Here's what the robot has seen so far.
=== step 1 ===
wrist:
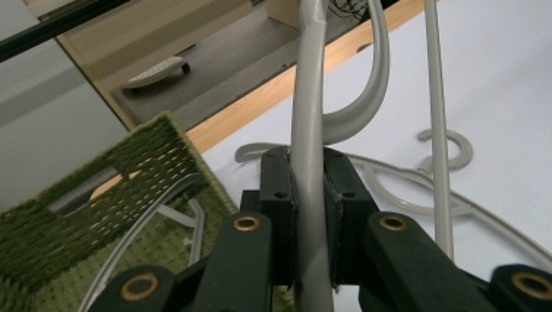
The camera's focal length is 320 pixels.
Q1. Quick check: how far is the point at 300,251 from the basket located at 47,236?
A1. Looks like 379 millimeters.

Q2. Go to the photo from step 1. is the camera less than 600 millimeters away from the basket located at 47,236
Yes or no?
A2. Yes.

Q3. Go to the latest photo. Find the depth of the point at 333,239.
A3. About 82 millimeters.

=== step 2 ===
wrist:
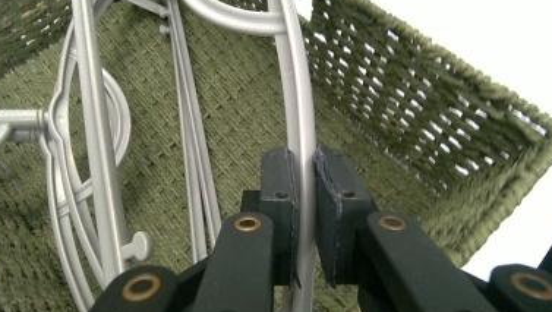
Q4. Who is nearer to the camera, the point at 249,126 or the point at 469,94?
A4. The point at 469,94, it seems.

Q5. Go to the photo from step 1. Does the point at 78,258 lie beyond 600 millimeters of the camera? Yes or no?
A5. No.

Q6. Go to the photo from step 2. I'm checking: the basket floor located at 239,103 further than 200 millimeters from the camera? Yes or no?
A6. Yes.

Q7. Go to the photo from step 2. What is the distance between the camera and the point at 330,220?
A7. 82 millimeters.

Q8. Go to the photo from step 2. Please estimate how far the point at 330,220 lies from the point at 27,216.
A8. About 267 millimeters.

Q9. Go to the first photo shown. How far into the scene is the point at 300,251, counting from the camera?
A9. It's 86 millimeters away.

